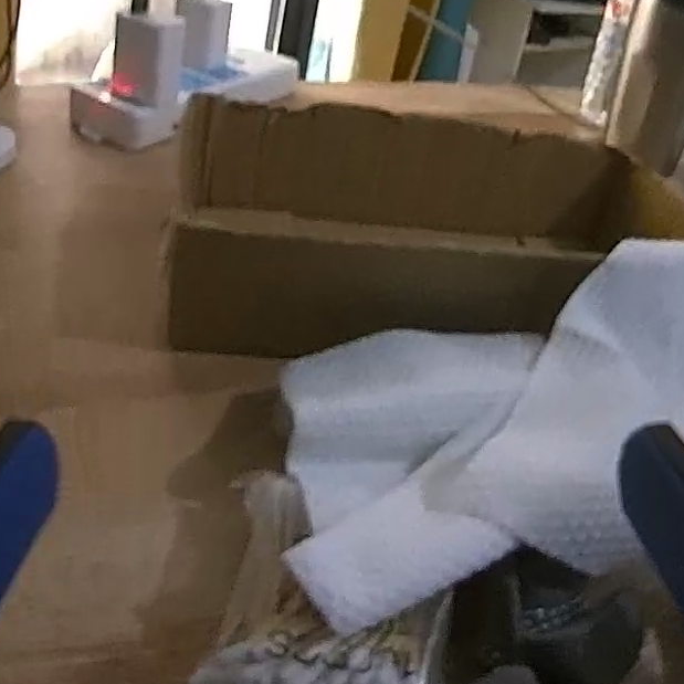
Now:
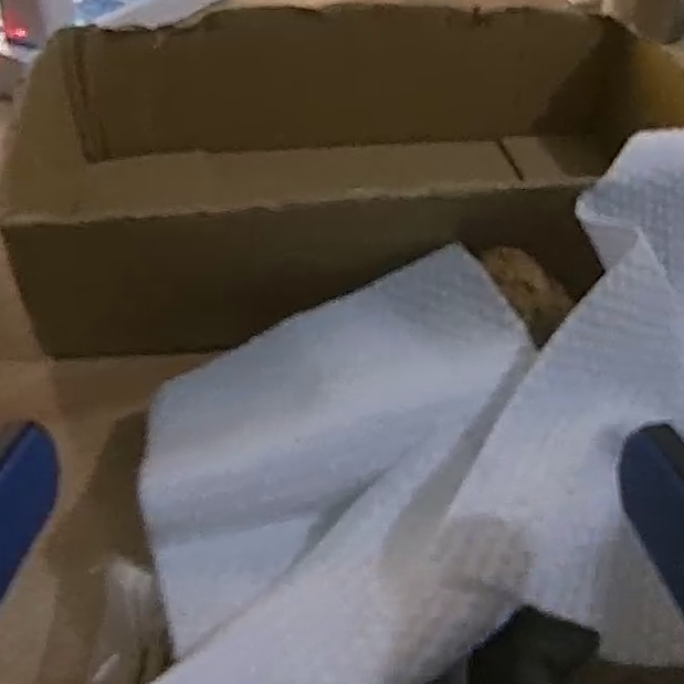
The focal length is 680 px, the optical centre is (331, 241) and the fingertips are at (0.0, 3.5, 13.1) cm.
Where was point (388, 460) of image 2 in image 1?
[460, 424]
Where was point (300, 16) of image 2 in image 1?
[382, 117]
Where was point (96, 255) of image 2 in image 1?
[247, 265]
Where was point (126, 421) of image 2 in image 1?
[240, 395]
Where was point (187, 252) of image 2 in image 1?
[316, 272]
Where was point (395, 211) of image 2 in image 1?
[465, 263]
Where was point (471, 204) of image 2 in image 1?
[518, 267]
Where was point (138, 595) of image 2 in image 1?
[285, 494]
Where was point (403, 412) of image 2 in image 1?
[478, 393]
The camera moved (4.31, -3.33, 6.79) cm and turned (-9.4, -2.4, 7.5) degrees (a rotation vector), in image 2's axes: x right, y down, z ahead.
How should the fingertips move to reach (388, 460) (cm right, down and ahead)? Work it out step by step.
Match in image 1: (460, 424)
Lens distortion: small
Without the rotation = (460, 424) rotated by (9.4, 2.4, -7.5) degrees = (501, 290)
Shift in y = 290 - 460 = -170 px
Pixels from centre = 290 - 241 = 49 px
Depth = (focal length * move down - pixels from centre * move ahead) / shift = (680 * (-3.33) - 49 * 6.79) / (-170) = (-2264.4 - 332.71) / (-170) = -2597.11 / (-170) = 15.3 cm
Right of the camera: about 1.3 cm
Down from the camera: about 5.1 cm
From the fingertips = (right, down, depth) - fingertips = (1.3, 5.1, 15.3) - (0.0, 3.5, 13.1) = (1.3, 1.6, 2.2) cm
Would closing now pinch that exact spot? no
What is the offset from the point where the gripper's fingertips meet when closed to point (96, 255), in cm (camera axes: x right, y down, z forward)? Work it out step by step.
Match in image 1: (247, 265)
Lens distortion: small
Without the rotation = (247, 265) rotated by (9.4, 2.4, -7.5) degrees = (272, 162)
Shift in x = 272 - 96 = 176 px
Pixels from centre = 272 - 331 = -59 px
Depth = (focal length * move right - pixels from centre * move ahead) / shift = (680 * 4.31 - (-59) * 6.79) / 176 = (2930.8 - (-400.61)) / 176 = 3331.41 / 176 = 18.9 cm
Right of the camera: about -6.8 cm
Down from the camera: about 0.4 cm
From the fingertips = (right, down, depth) - fingertips = (-6.8, 0.4, 18.9) - (0.0, 3.5, 13.1) = (-6.8, -3.1, 5.8) cm
Would closing now pinch that exact spot? no
